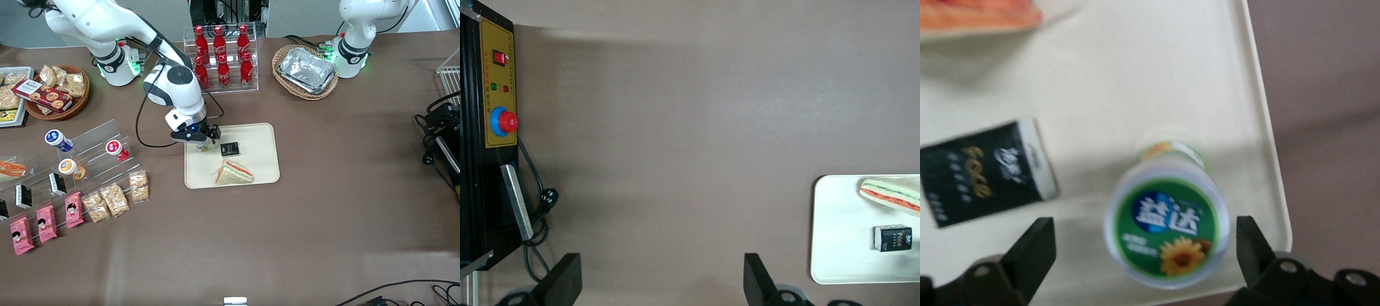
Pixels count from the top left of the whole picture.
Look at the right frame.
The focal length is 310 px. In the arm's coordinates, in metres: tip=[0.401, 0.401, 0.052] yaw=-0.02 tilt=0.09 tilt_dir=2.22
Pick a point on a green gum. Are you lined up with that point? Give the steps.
Green gum: at (1166, 221)
Spot straight below the gripper: (1148, 219)
Offset right in the image ≈ 0.011 m
Offset up in the image ≈ 0.008 m
Image right, in the arm's axes = (cos(yaw), sin(yaw)) = (cos(-0.02), sin(-0.02)) = (1.000, -0.020)
Image up, in the arm's axes = (-sin(yaw), cos(yaw)) = (0.020, 1.000)
Move = offset right · image right + offset up · image up = 0.011 · (1.000, -0.020) + 0.008 · (0.020, 1.000) = (0.011, 0.008) m
Target = tip + move = (0.401, 0.401) + (0.011, 0.008) = (0.412, 0.409) m
Distance to move = √(0.011² + 0.008²) = 0.014 m
Lined up (within 0.02 m)? 0.014 < 0.02, so yes
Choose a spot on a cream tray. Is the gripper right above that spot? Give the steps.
Cream tray: at (1173, 40)
Spot straight below the gripper: (1148, 219)
Offset right in the image ≈ 0.011 m
Offset up in the image ≈ 0.098 m
Image right, in the arm's axes = (cos(yaw), sin(yaw)) = (cos(-0.02), sin(-0.02)) = (1.000, -0.020)
Image up, in the arm's axes = (-sin(yaw), cos(yaw)) = (0.020, 1.000)
Move = offset right · image right + offset up · image up = 0.011 · (1.000, -0.020) + 0.098 · (0.020, 1.000) = (0.013, 0.098) m
Target = tip + move = (0.401, 0.401) + (0.013, 0.098) = (0.414, 0.499) m
Distance to move = √(0.013² + 0.098²) = 0.099 m
Lined up (within 0.02 m)? 0.099 ≥ 0.02, so no
